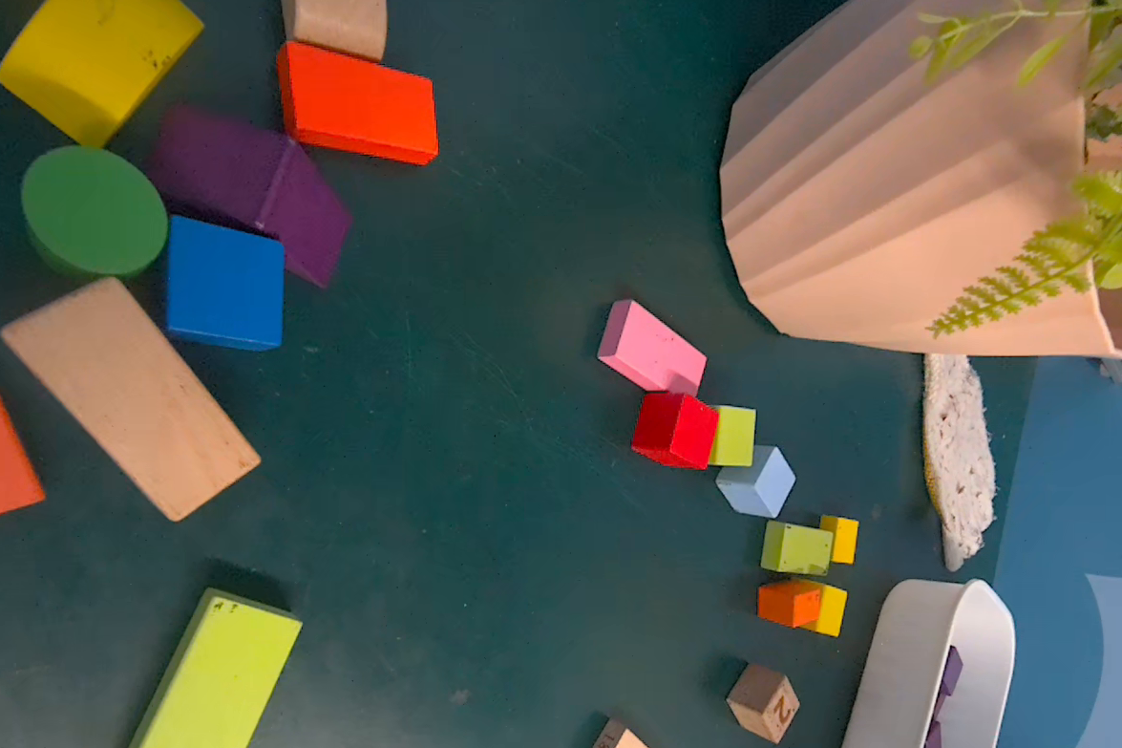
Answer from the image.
Q1. If the red cube near (675, 436) were moved slightly leftward in the frame, would it get farther from the plain wooden block near (89, 344) in the image?
A1. No

Q2. Is the plain wooden block near (89, 344)'s pixel column index in the image higher than the red cube near (675, 436)'s?
A2. No

